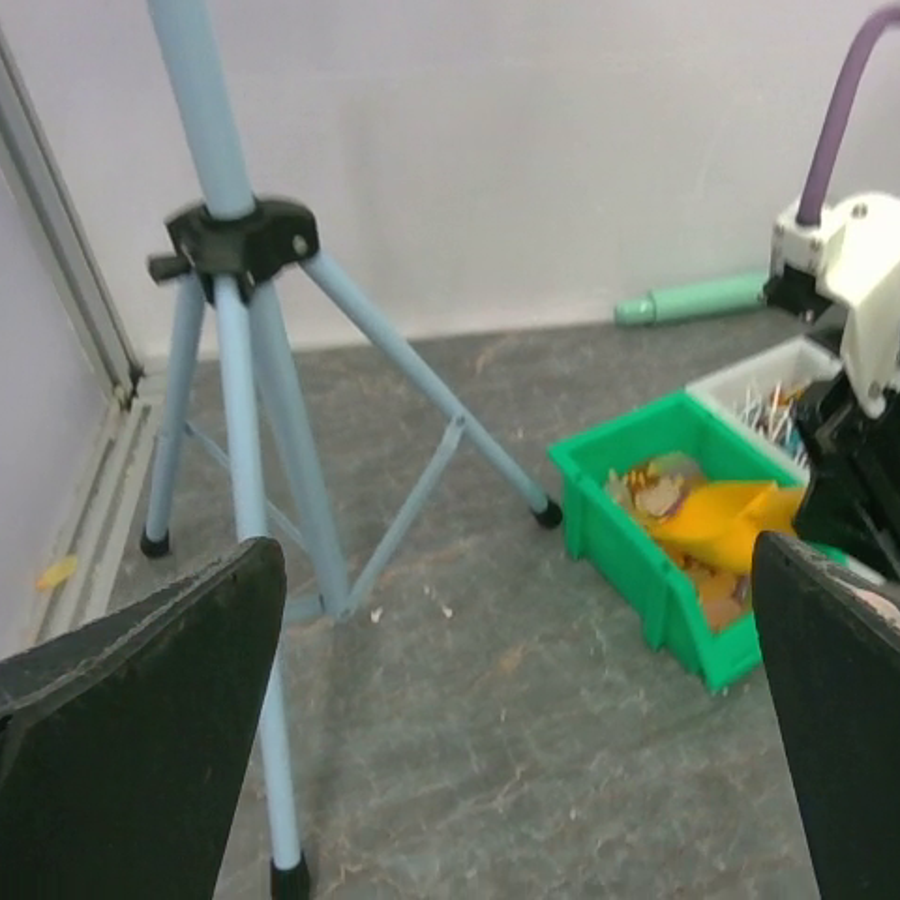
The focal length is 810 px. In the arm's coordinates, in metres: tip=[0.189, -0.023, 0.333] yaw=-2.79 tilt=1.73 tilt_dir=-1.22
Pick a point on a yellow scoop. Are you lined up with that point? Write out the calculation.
Yellow scoop: pixel (730, 510)
Where the gripper would land, going straight down: below the image
Gap right in the image ≈ 0.125 m
Gap up in the image ≈ 0.254 m
Image right, in the arm's axes = (cos(yaw), sin(yaw)) = (cos(-2.79), sin(-2.79)) = (-0.939, -0.344)
Image up, in the arm's axes = (-sin(yaw), cos(yaw)) = (0.344, -0.939)
Move = gap right * image right + gap up * image up = 0.125 * (-0.939, -0.344) + 0.254 * (0.344, -0.939) = (-0.030, -0.282) m
Goal = tip + move = (0.189, -0.023) + (-0.030, -0.282) = (0.159, -0.305) m
Length of the move = sqrt((-0.030)^2 + (-0.282)^2) = 0.284 m
Lined up (within 0.02 m)? 0.284 >= 0.02, so no
